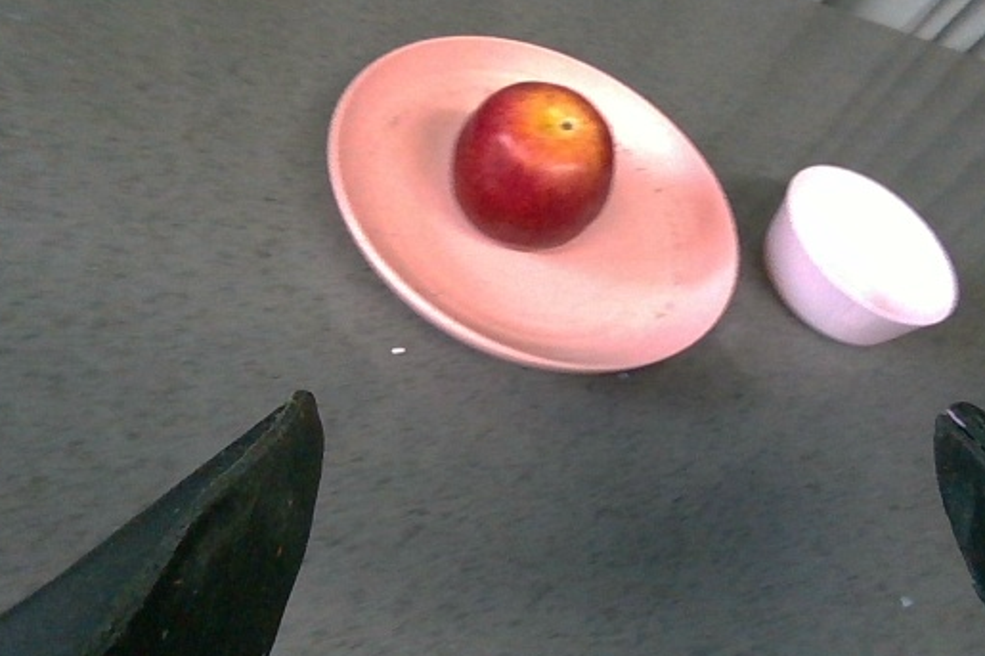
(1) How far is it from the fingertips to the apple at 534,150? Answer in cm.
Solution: 25.1 cm
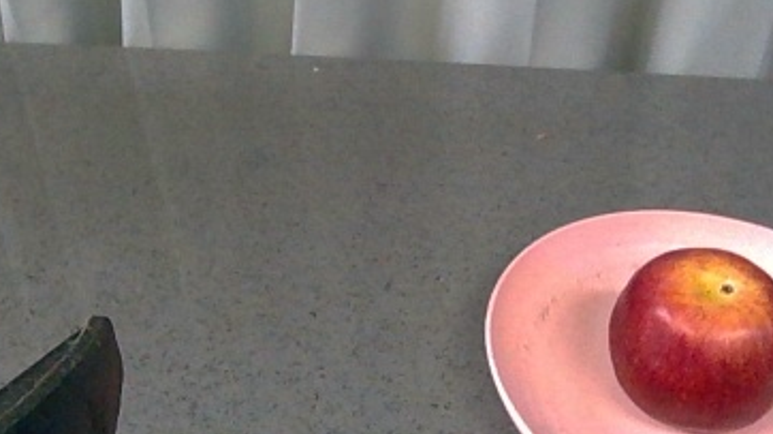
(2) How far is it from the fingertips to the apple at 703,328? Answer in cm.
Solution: 29.0 cm
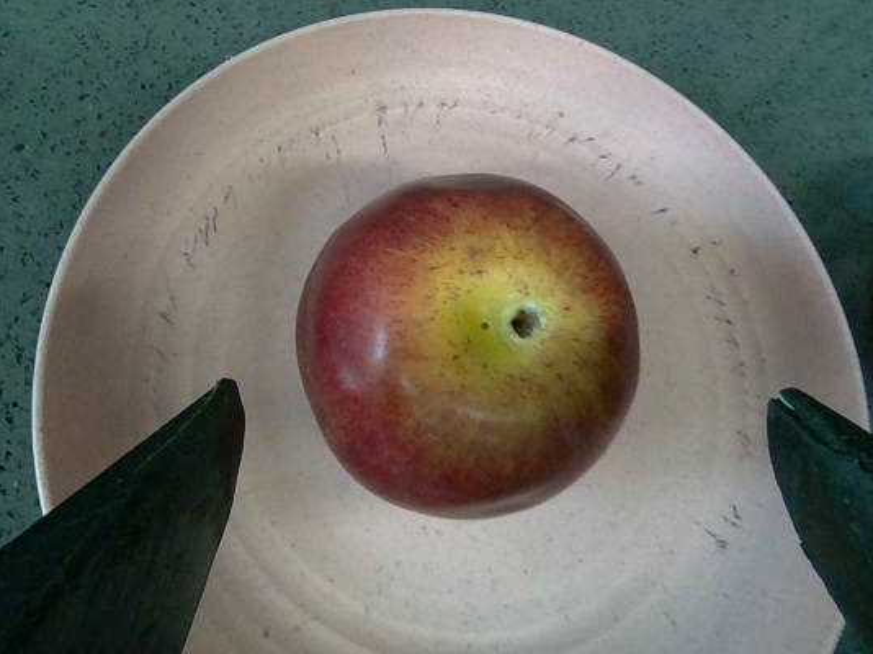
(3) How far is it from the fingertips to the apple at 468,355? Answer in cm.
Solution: 2.1 cm
